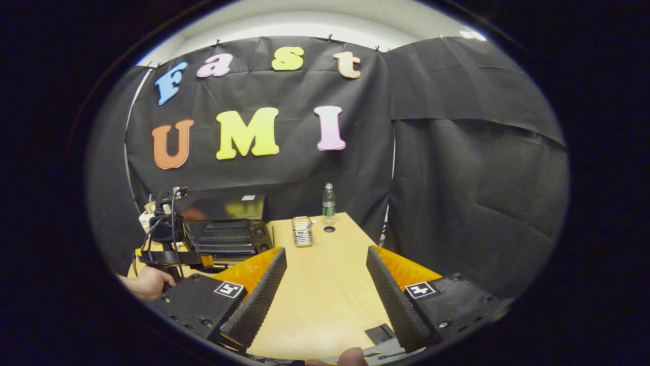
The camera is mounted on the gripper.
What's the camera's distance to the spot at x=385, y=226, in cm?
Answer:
about 116.9 centimetres
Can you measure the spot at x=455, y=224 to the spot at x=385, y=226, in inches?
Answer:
about 24.1 inches
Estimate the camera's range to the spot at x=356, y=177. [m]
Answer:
about 1.033 metres
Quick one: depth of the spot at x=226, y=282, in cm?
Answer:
about 7.1 centimetres
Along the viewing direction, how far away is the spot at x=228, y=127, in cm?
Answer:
about 73.0 centimetres
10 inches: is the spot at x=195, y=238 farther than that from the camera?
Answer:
yep
